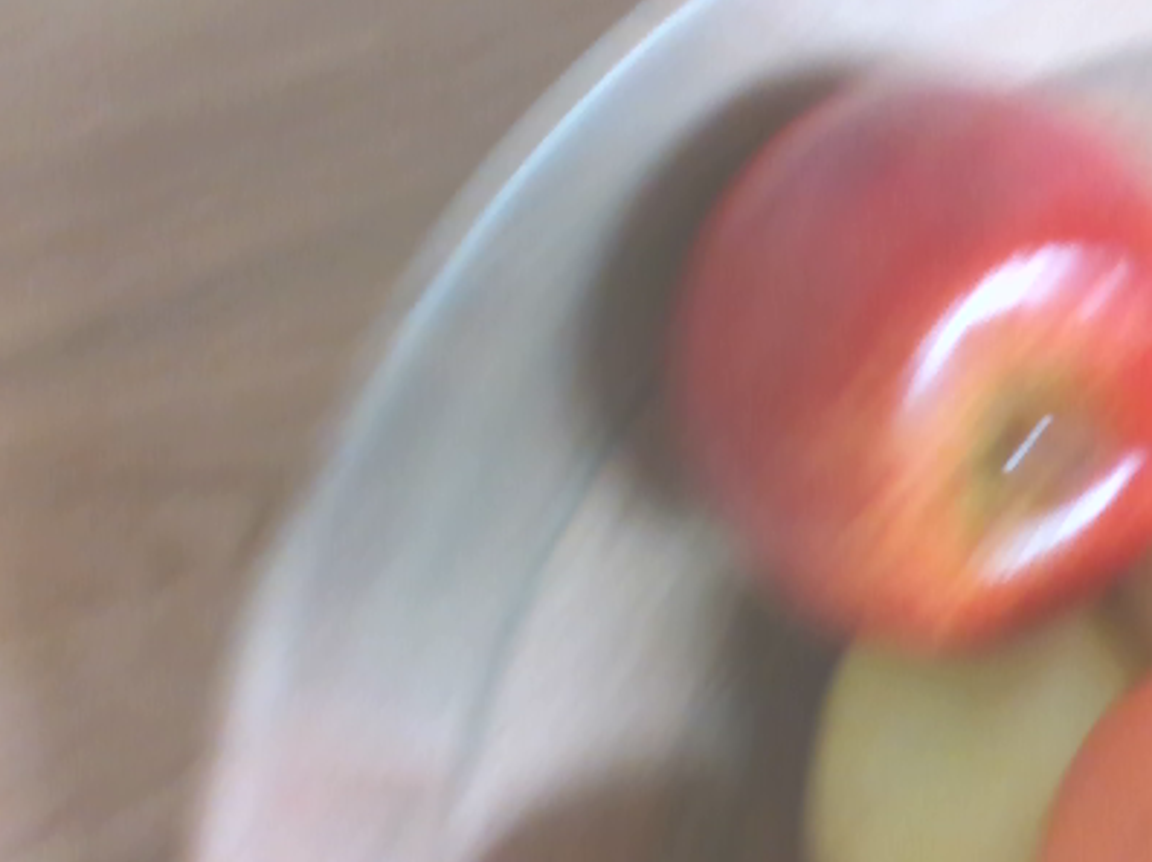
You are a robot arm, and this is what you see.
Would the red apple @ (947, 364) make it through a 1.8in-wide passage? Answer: No.
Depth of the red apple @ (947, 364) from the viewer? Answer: 8.7in.
